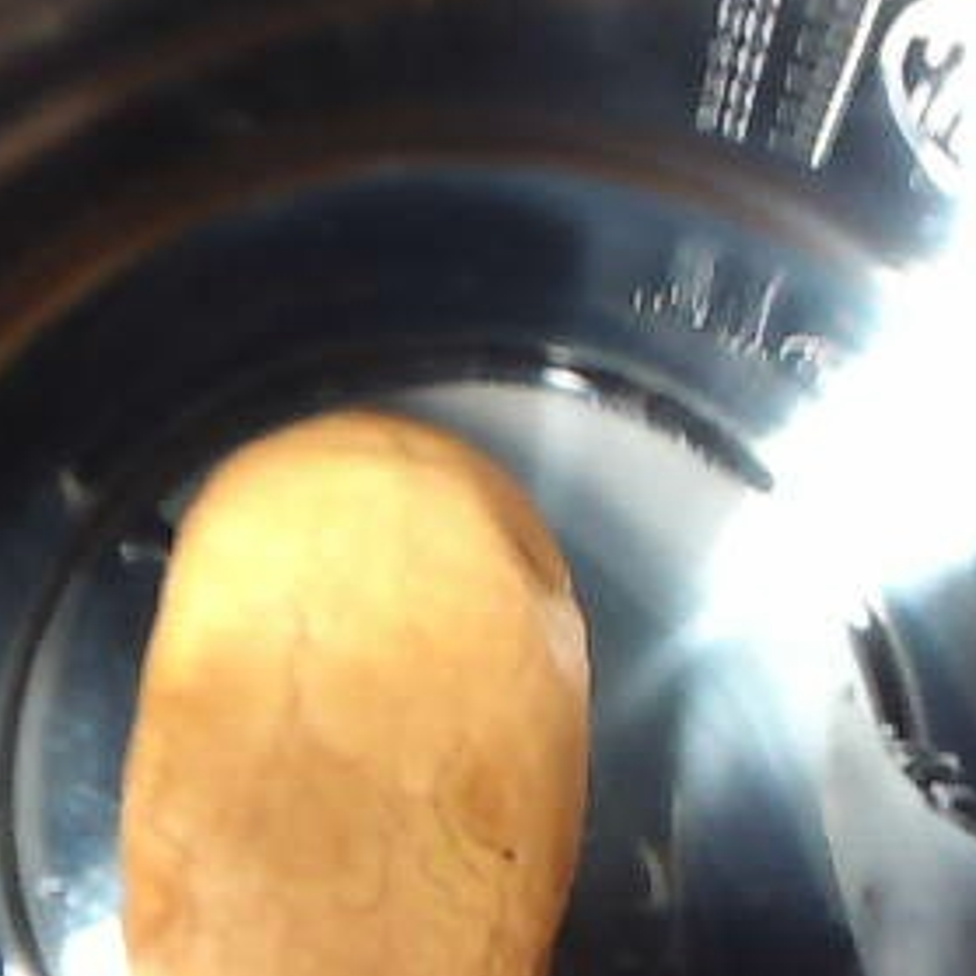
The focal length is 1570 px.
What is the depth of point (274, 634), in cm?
17.0
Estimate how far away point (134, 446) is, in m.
0.247
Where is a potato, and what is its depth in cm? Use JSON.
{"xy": [355, 767], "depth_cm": 16.4}
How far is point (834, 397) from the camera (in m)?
0.225
